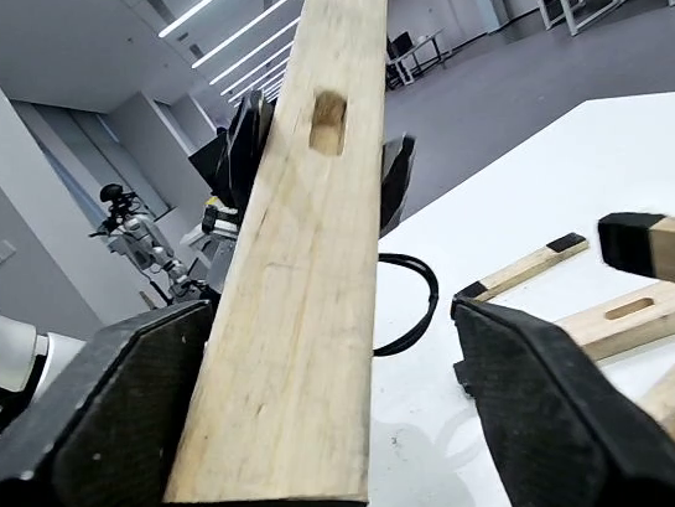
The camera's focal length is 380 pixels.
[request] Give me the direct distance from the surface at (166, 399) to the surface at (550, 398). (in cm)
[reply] Around 7.0cm.
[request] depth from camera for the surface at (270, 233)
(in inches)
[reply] Around 3.9in.
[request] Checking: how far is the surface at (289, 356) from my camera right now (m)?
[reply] Around 0.076m.
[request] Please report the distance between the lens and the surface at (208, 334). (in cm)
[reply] Around 9.5cm.
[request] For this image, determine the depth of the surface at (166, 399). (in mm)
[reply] Around 73mm.
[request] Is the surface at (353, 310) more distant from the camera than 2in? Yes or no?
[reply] Yes.
